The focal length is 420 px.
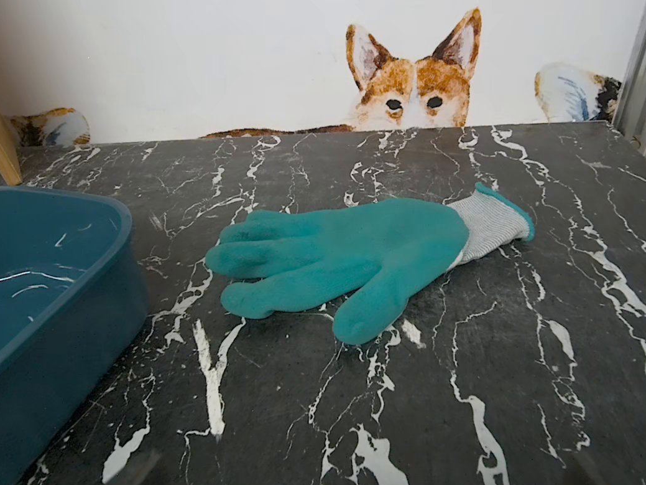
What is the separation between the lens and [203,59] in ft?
1.605

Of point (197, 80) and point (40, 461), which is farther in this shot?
point (197, 80)

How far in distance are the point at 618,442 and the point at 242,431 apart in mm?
184

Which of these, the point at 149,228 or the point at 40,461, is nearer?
the point at 40,461

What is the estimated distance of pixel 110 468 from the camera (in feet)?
0.709

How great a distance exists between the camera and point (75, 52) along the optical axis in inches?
19.80

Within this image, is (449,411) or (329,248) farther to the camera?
(329,248)

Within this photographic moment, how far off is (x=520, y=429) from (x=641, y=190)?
25.1 cm

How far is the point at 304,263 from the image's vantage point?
28.9cm

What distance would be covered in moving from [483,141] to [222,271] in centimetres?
29.9

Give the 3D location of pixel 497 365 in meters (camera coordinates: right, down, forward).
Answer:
(0.099, 0.064, 0.226)

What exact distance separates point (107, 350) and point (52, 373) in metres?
0.035

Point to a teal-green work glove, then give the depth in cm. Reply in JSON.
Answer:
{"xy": [355, 256], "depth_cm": 28.2}

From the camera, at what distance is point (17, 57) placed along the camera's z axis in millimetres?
515

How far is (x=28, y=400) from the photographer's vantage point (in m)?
0.211

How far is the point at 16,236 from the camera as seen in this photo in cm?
34.2

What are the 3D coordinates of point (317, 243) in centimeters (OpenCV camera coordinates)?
(-0.3, 0.1, 29.7)

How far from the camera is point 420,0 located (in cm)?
42.5
